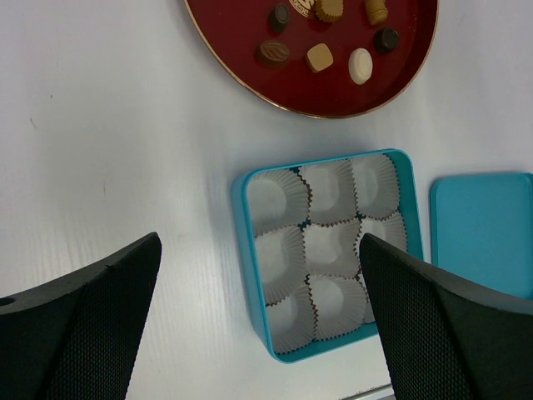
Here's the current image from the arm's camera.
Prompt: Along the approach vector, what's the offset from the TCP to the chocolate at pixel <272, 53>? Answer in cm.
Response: Approximately 24.6 centimeters.

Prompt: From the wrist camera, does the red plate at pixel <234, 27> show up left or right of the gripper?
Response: For the red plate at pixel <234, 27>, it's left.

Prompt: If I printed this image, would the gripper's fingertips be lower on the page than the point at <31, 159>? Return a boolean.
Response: True.

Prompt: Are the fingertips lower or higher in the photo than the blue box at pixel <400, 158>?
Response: The fingertips are lower in the photo.

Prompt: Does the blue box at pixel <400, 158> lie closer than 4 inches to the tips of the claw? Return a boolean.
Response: false

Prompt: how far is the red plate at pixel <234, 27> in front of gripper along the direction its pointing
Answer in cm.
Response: 26.5 centimeters along the approach axis.

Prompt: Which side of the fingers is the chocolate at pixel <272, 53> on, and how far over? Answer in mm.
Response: From here, 11 millimeters right.

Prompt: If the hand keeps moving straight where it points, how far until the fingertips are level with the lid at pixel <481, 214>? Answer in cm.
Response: Around 18.1 centimeters to go.

